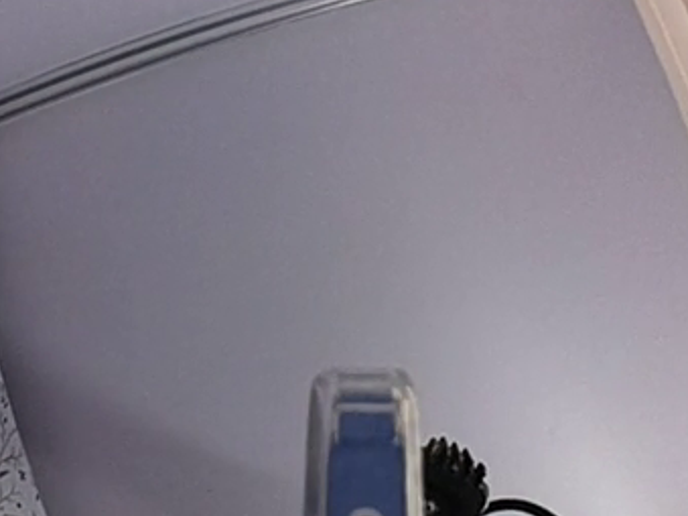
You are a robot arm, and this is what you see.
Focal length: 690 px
Input: how far away is the point at <486, 427> from the camera in this shot
Roughly is fine.
Output: 32 inches
Input: What depth would a depth sensor at the camera report for the point at <400, 330>? Roughly is fine.
Output: 32 inches
Input: 10 inches — is the point at <632, 19> closer than that to the camera? True or false?
Output: false
Input: What's the depth to the point at <175, 504>? Roughly is fine.
Output: 31 inches
Input: Could you work out the distance between the point at <274, 317> and the point at <175, 504>? Roughly is fine.
Output: 10 inches
